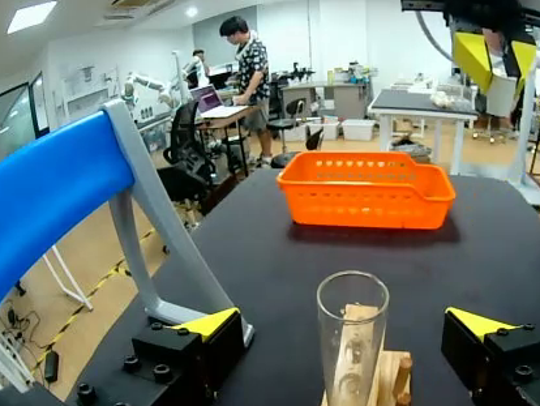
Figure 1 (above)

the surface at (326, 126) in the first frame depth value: 3430 millimetres.
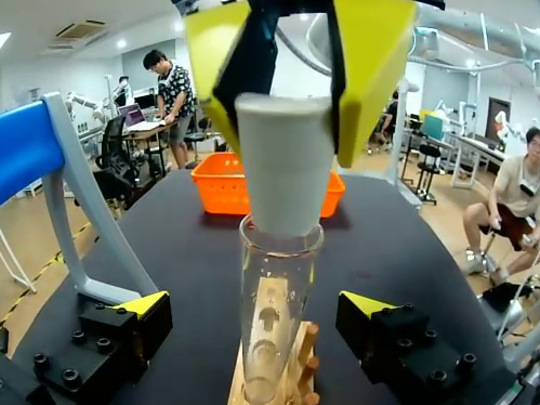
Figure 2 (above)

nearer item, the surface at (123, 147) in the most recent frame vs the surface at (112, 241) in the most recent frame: The surface at (112, 241) in the most recent frame.
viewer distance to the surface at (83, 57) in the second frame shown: 3044 millimetres.
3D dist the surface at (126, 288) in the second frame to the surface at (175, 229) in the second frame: 159 millimetres.
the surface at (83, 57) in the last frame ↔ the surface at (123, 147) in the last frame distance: 4385 millimetres.
